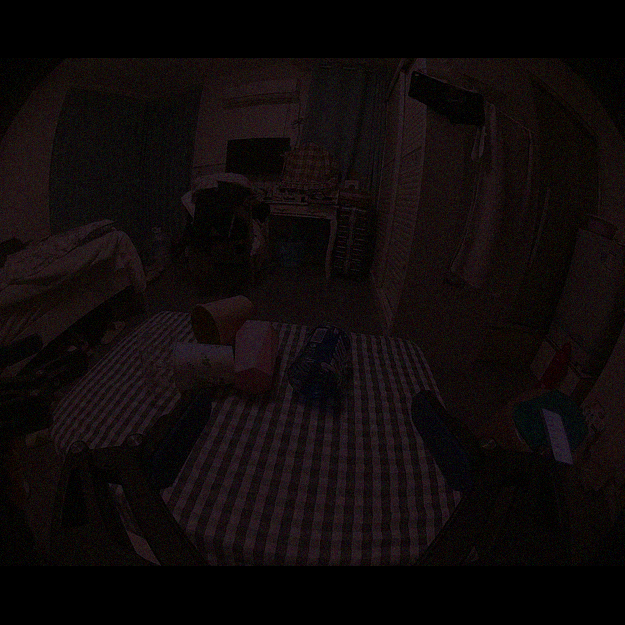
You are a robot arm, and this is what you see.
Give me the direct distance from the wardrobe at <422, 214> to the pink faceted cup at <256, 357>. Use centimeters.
98.9 cm
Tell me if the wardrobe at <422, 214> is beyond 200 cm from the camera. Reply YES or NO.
NO
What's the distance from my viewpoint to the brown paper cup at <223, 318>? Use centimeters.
34.5 cm
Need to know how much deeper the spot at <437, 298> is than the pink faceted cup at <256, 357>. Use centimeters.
79.4 cm
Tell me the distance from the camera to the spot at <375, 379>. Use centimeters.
35.0 cm
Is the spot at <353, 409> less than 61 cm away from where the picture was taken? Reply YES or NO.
YES
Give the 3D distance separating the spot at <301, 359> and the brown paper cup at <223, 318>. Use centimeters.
13.8 cm
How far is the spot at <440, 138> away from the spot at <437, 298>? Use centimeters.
79.2 cm
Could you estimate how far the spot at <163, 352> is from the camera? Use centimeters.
35.0 cm
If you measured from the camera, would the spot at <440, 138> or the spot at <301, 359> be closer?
The spot at <301, 359>
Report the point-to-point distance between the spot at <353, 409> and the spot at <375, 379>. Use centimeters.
7.0 cm
